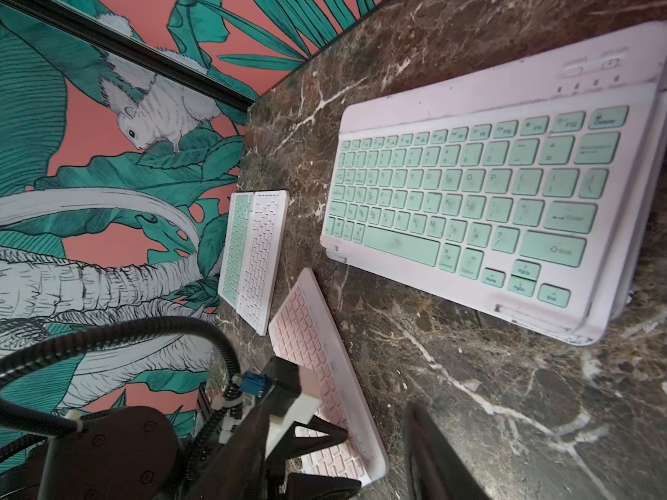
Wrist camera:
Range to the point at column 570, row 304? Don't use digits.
One hundred forty-seven millimetres
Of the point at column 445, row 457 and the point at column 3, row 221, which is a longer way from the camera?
The point at column 3, row 221
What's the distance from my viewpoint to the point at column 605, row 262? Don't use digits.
One hundred forty-two millimetres
